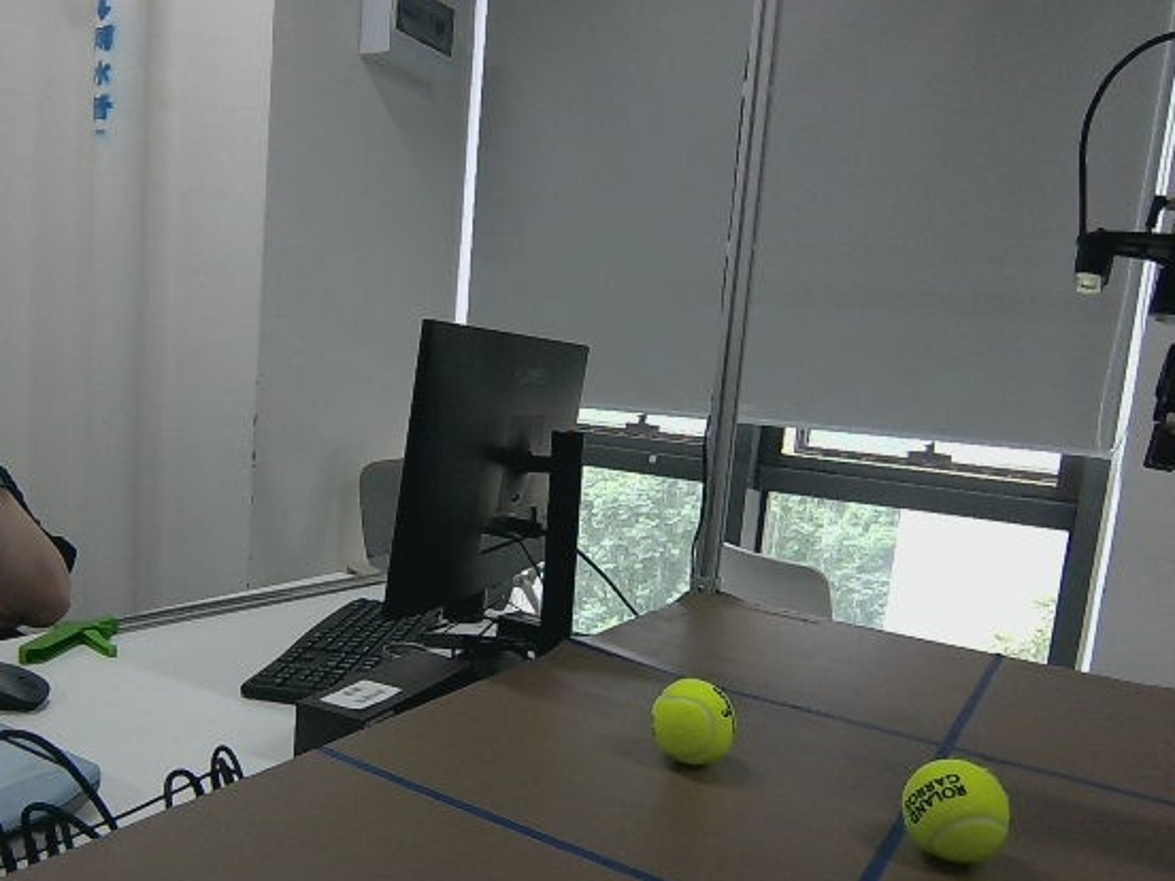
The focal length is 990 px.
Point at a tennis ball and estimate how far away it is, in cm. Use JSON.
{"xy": [954, 805], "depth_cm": 65.4}
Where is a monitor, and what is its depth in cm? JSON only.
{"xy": [486, 509], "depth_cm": 119.6}
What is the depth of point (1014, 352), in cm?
229.8
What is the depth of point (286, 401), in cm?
243.0
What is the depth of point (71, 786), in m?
0.839
